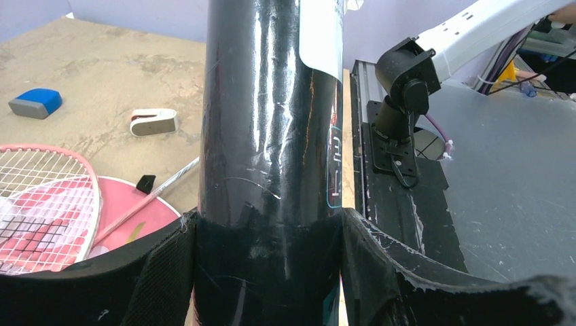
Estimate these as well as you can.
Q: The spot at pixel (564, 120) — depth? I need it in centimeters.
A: about 63 cm
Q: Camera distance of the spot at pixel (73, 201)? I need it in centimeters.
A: about 31 cm
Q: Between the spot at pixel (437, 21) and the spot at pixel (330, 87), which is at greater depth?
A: the spot at pixel (437, 21)
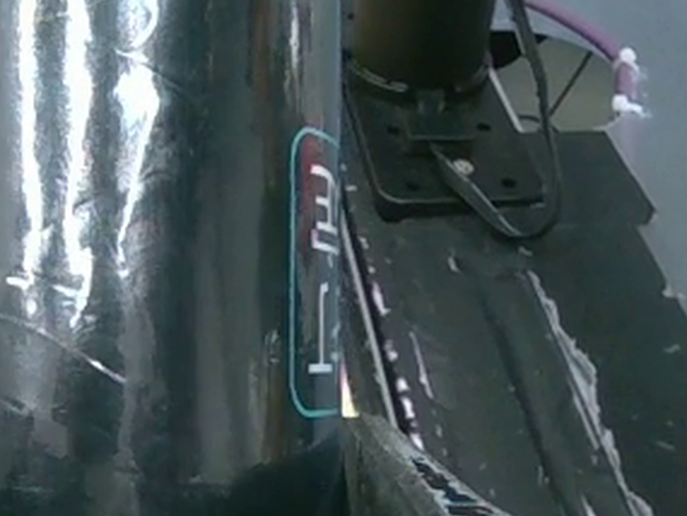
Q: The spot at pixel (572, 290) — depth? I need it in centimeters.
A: about 41 cm
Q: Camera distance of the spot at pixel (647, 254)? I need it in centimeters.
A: about 43 cm
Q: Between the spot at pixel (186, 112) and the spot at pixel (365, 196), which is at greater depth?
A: the spot at pixel (365, 196)
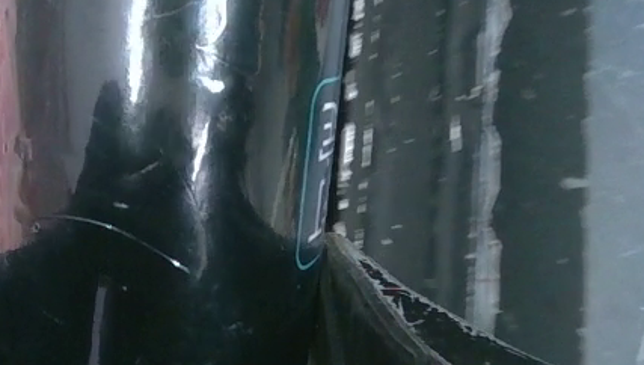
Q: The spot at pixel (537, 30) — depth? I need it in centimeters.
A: about 30 cm
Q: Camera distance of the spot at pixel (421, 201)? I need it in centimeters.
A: about 28 cm
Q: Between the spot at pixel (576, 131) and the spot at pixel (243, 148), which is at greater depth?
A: the spot at pixel (576, 131)
